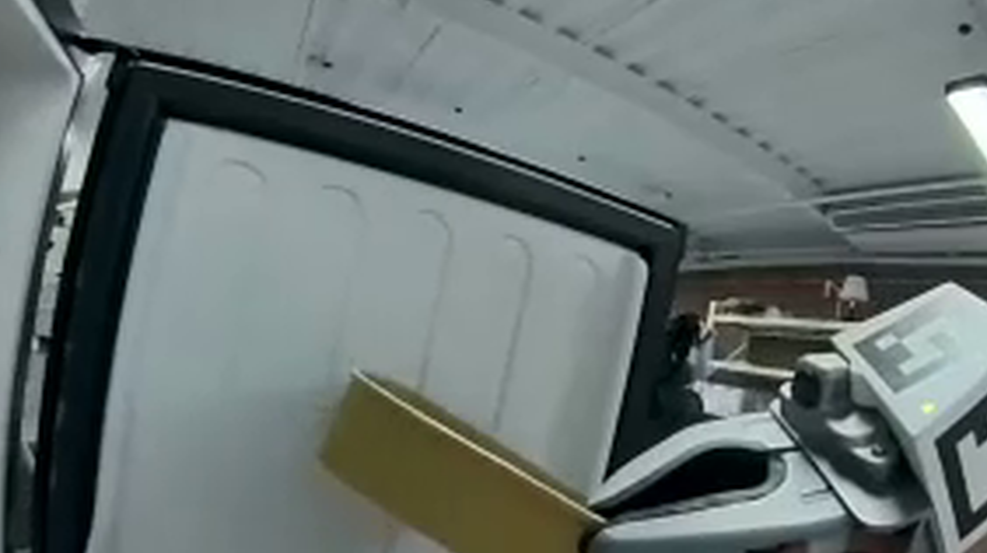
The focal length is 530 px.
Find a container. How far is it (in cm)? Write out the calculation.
Position in the image: (456, 491)
Endpoints: (439, 543), (496, 446)
Span in the image = sqrt((496 - 439)^2 + (543 - 446)^2) = 113 px
Actual span: about 4.9 cm
Depth = focal length * actual span / span in the image = 530 * 4.9 / 113 = 23.0 cm
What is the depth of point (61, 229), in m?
0.258
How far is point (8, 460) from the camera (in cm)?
25.4
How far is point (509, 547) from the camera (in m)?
0.216
